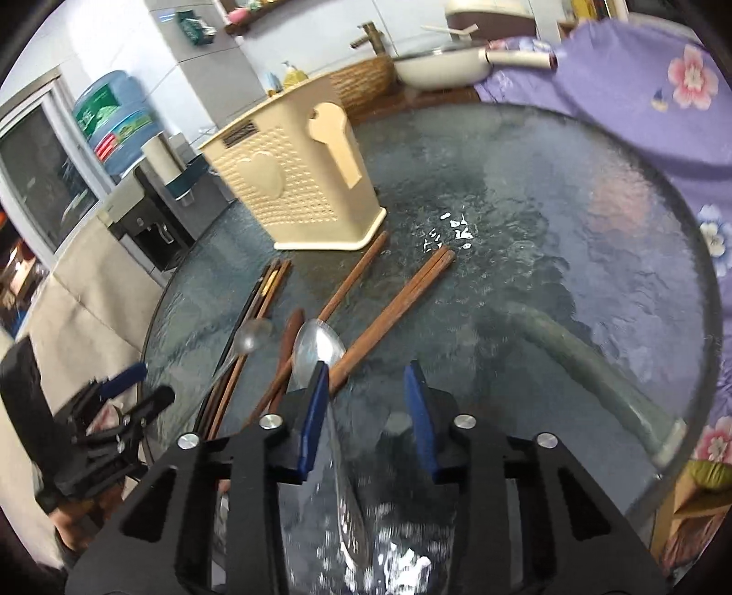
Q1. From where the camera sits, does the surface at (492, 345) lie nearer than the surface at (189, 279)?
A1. Yes.

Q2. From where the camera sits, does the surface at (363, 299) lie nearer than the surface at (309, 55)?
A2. Yes.

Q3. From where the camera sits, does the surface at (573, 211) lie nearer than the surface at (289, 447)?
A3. No.

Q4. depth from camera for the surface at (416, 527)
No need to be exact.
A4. 11 cm.

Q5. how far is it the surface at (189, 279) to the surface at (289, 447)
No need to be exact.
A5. 43 cm.

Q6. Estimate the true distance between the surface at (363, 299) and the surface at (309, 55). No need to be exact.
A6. 116 cm.

